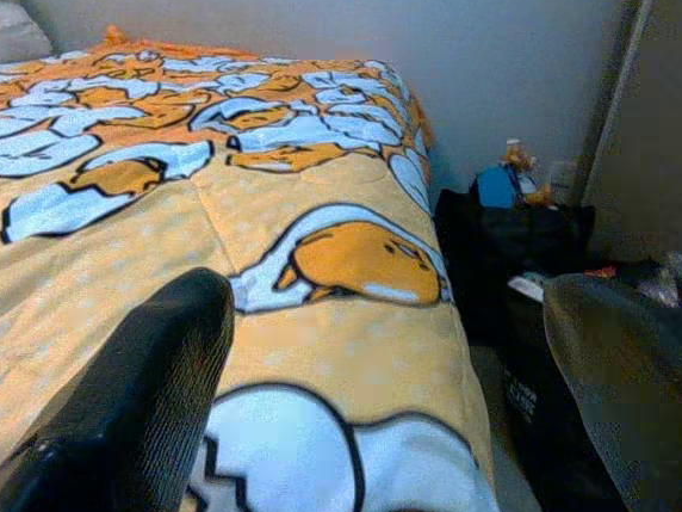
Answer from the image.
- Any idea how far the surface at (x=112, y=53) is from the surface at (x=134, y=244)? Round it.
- 101 cm
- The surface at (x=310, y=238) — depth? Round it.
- 40 cm
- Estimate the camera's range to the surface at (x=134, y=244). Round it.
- 39 cm
